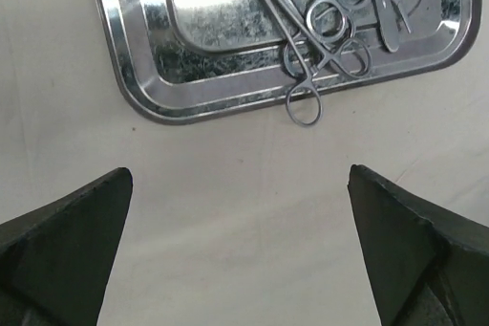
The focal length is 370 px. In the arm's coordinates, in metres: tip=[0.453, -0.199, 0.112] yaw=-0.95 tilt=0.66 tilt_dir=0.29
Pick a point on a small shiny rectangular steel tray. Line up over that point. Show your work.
Small shiny rectangular steel tray: at (194, 41)
Where the gripper would land: (211, 117)
Gap right in the image ≈ -0.008 m
Gap up in the image ≈ 0.047 m
Image right, in the arm's axes = (cos(yaw), sin(yaw)) = (cos(-0.95), sin(-0.95)) = (0.582, -0.813)
Image up, in the arm's axes = (-sin(yaw), cos(yaw)) = (0.813, 0.582)
Move = gap right · image right + gap up · image up = -0.008 · (0.582, -0.813) + 0.047 · (0.813, 0.582) = (0.034, 0.034) m
New position = tip + move = (0.453, -0.199) + (0.034, 0.034) = (0.487, -0.165) m
Length of the move = √(0.034² + 0.034²) = 0.048 m
Lined up before moving (within 0.02 m)? 0.048 ≥ 0.02, so no
